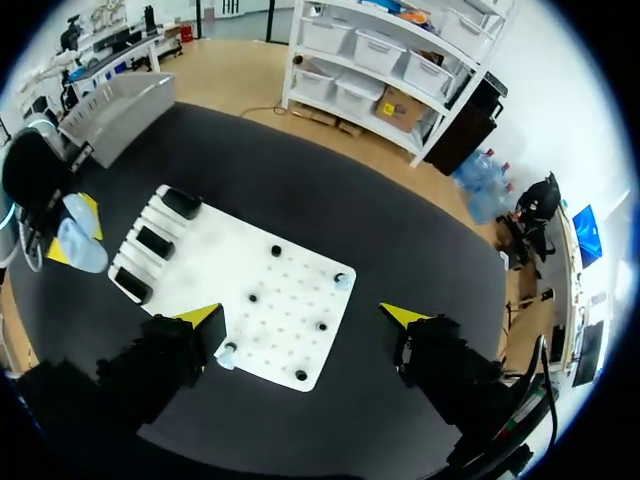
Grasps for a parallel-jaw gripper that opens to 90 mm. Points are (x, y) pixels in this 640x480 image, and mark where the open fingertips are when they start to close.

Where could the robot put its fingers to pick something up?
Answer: [[212, 352], [247, 354]]

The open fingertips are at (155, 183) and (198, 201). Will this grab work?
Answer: No

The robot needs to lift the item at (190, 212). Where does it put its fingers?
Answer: [[174, 223], [194, 194]]

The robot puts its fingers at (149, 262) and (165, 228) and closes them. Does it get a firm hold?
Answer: Yes

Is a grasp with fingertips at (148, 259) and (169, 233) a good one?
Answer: Yes

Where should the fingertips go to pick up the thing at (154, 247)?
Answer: [[151, 262], [168, 232]]

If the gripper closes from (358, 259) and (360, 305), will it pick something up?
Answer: No

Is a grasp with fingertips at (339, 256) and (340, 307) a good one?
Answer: Yes

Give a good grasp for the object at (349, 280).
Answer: [[341, 269], [341, 293]]

